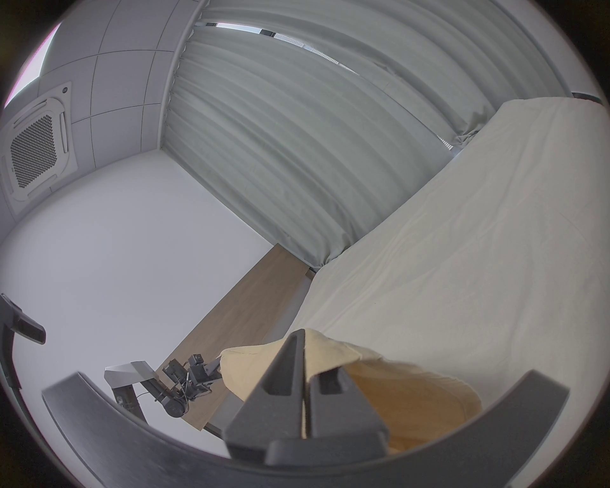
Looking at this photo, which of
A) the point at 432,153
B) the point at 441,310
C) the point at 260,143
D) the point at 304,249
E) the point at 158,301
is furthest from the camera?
the point at 304,249

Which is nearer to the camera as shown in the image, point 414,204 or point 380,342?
point 380,342

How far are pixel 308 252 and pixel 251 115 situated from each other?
1.234m

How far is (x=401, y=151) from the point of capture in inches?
32.14

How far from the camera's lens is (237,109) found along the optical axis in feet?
3.289

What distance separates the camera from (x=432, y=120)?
638 millimetres

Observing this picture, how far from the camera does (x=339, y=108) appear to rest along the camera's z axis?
80.4 centimetres

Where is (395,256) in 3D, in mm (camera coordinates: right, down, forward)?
(384, 49, 646)

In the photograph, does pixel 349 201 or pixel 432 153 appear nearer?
pixel 432 153

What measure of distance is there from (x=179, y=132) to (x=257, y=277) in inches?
70.30

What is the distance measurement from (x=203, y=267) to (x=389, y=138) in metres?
1.555

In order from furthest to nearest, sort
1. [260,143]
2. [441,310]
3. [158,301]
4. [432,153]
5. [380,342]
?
[260,143]
[158,301]
[432,153]
[380,342]
[441,310]

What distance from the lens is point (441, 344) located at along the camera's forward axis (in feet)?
0.788

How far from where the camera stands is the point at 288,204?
133.1 centimetres

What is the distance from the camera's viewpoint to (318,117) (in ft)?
2.890

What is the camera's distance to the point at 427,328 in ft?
0.980

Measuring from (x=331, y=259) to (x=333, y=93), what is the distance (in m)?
1.231

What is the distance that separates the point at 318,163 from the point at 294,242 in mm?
743

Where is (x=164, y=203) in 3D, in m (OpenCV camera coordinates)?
(-1.330, -0.393, 1.244)

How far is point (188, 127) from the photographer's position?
1232 millimetres

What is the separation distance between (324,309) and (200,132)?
183.8cm

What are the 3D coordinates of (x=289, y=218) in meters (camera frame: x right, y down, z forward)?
(-0.127, -0.230, 1.413)

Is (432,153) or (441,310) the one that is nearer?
(441,310)
